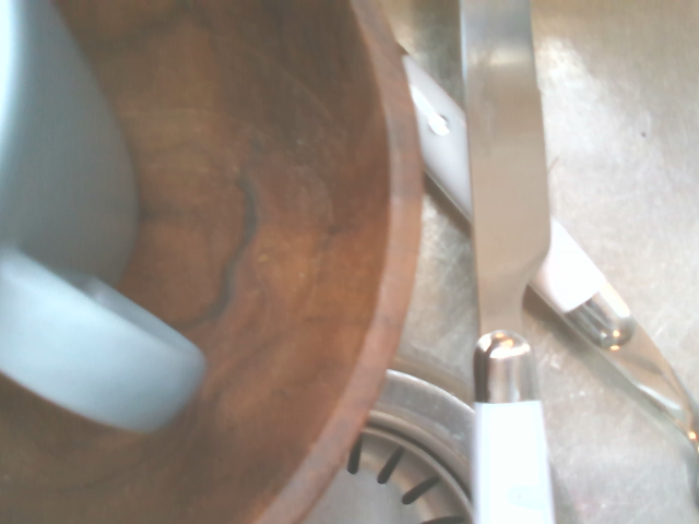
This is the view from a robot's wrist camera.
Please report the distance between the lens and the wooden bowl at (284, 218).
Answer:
16.3 cm from the camera.
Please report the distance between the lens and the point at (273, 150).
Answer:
16.4 cm from the camera.
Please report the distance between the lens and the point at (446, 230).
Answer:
17.4 cm from the camera.
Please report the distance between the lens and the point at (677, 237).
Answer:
16.6 cm from the camera.
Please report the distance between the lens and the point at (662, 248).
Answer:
16.6 cm from the camera.
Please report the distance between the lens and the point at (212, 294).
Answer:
16.7 cm from the camera.
